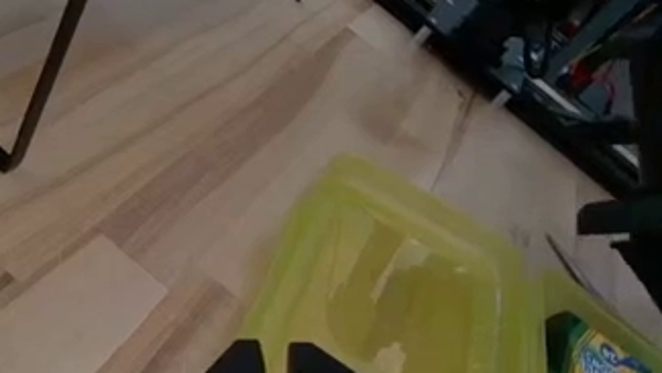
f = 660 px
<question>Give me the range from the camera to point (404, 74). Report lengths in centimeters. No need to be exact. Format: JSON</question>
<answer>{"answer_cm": 66}</answer>
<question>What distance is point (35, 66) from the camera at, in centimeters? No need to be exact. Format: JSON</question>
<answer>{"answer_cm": 34}</answer>
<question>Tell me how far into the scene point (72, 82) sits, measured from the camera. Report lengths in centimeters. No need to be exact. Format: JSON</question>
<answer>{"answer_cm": 35}</answer>
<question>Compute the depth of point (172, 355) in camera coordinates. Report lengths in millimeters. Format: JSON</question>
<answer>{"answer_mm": 268}</answer>
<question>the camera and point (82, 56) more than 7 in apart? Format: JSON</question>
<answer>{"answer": true}</answer>
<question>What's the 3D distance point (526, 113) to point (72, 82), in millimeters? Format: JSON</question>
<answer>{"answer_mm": 545}</answer>
